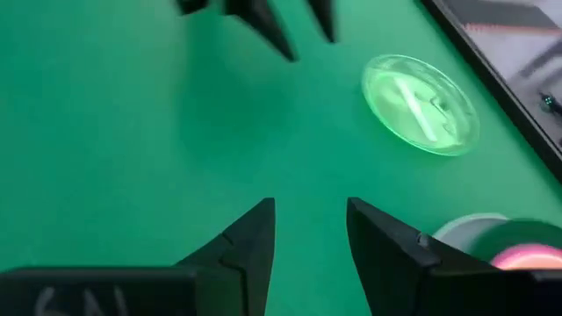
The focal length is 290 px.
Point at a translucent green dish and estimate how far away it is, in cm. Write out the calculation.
Position in the image: (418, 102)
Edge pixels: (366, 66), (475, 143)
Apparent span = sqrt((475 - 366)^2 + (143 - 66)^2) = 133 px
Actual span: about 16.1 cm
Depth = focal length * actual span / apparent span = 290 * 16.1 / 133 = 35.1 cm
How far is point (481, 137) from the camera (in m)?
0.358
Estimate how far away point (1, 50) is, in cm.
25.0
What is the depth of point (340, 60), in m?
0.362
